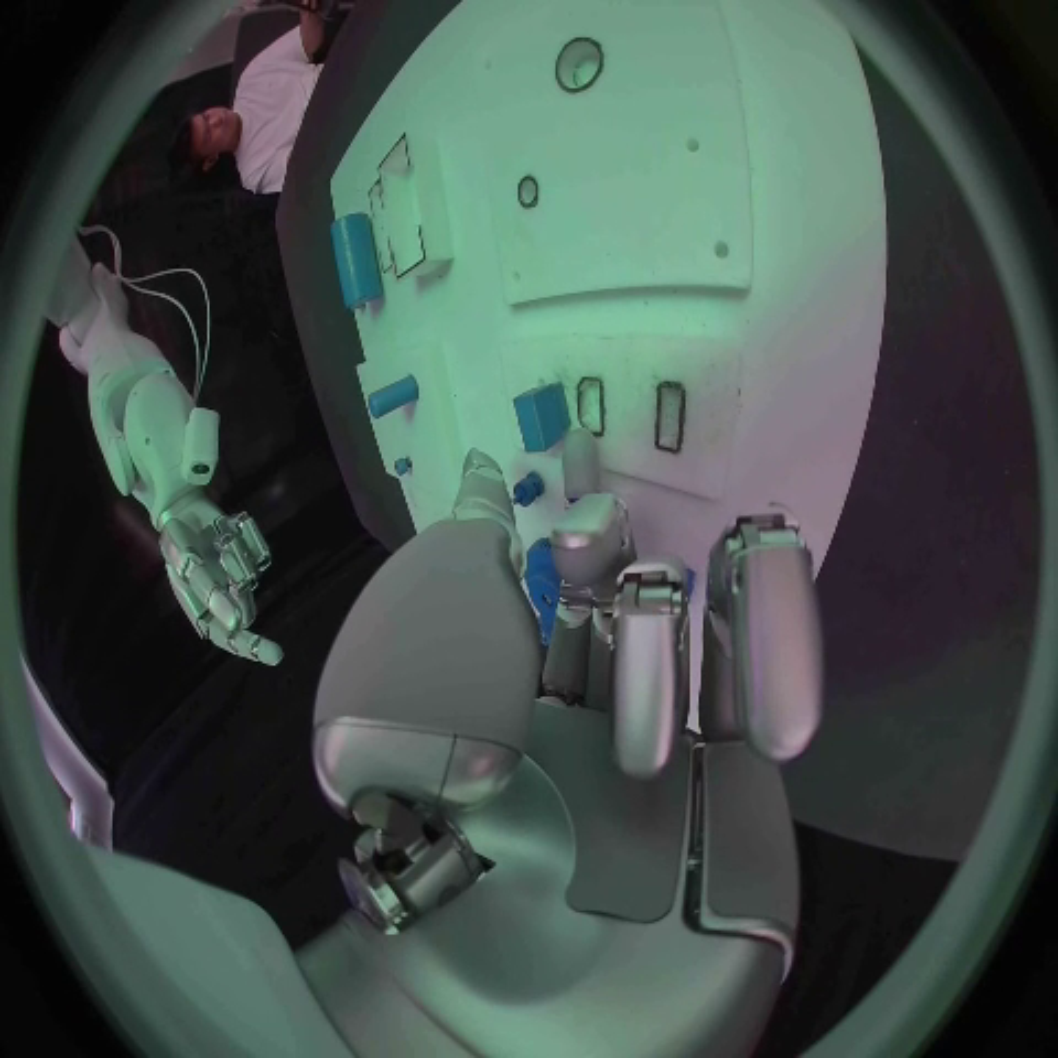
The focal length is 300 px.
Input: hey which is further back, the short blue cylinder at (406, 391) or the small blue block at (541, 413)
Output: The short blue cylinder
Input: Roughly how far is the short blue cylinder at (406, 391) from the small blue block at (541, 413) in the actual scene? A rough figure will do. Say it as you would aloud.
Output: Thirteen centimetres
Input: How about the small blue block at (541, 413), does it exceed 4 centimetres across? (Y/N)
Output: N
